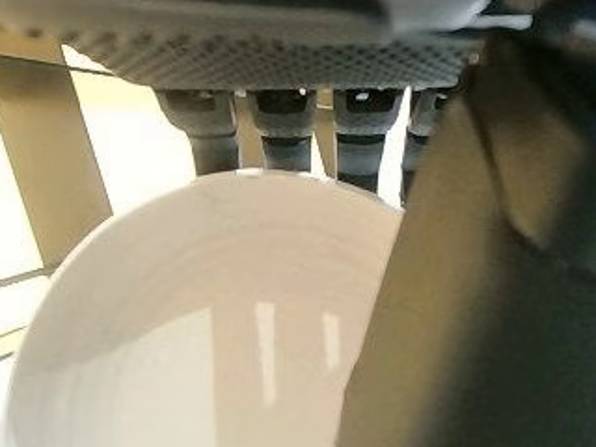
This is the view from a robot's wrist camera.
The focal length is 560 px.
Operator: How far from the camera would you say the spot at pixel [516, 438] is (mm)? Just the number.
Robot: 58
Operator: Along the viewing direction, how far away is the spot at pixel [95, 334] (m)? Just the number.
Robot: 0.146
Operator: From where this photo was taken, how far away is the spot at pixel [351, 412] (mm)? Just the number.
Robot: 76
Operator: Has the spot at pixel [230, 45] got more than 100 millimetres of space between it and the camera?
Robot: no
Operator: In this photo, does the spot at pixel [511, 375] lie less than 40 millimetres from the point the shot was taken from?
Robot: no
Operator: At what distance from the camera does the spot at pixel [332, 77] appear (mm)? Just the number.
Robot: 80
